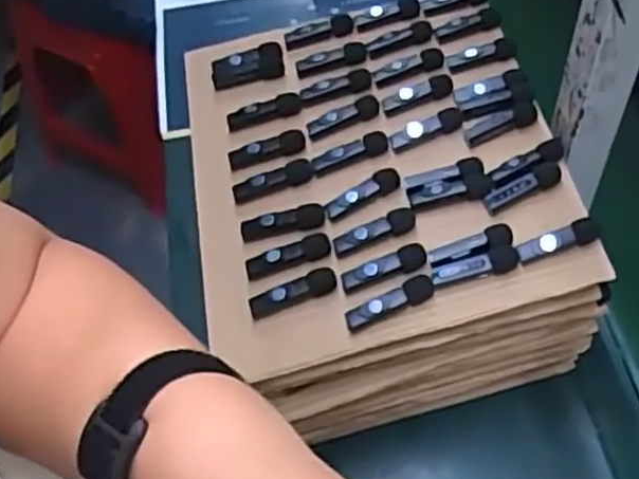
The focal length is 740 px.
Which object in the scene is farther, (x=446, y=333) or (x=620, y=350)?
(x=620, y=350)

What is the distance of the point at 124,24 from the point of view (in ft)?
4.38

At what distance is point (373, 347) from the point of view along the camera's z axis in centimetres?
54.1

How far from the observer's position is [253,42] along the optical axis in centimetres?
70.1

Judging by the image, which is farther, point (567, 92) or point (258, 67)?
point (258, 67)

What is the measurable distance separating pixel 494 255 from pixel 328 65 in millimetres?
255

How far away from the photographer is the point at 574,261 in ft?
1.73

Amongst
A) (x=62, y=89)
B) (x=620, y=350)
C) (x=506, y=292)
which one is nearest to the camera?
(x=506, y=292)

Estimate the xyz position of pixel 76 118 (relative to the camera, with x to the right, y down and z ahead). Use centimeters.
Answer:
(-50.7, -26.0, 165.8)

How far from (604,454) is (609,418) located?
3.1 cm

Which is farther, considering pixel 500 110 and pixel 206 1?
pixel 206 1

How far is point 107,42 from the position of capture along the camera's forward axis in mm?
1381

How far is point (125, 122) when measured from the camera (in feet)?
5.01

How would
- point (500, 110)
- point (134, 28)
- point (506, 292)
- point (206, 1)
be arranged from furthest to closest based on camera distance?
1. point (134, 28)
2. point (206, 1)
3. point (500, 110)
4. point (506, 292)

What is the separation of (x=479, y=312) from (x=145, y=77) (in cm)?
103.6

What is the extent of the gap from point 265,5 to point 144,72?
456 millimetres

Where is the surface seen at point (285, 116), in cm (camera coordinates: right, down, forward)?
(-2.9, -10.8, 65.7)

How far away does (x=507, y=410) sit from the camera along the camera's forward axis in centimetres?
66.4

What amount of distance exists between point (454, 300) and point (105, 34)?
1.04m

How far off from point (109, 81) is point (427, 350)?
3.574 feet

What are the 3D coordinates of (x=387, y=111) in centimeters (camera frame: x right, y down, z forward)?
(6.0, -11.1, 63.3)

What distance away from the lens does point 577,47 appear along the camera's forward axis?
525mm

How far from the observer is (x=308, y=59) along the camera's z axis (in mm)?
674
